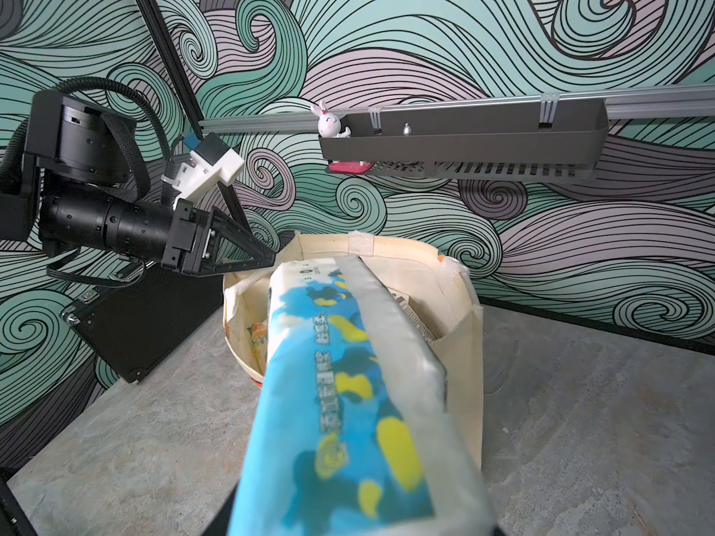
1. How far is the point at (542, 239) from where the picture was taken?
59.4cm
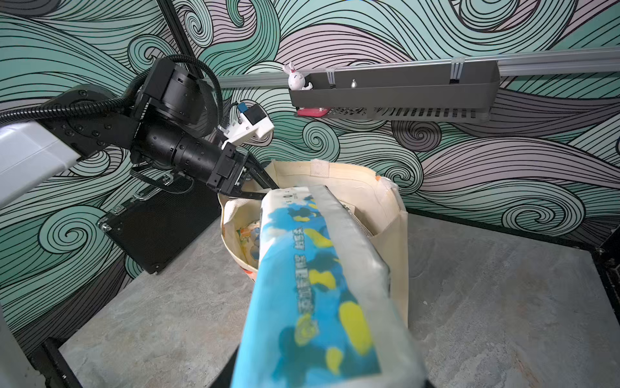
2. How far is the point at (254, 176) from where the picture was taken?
33.5cm
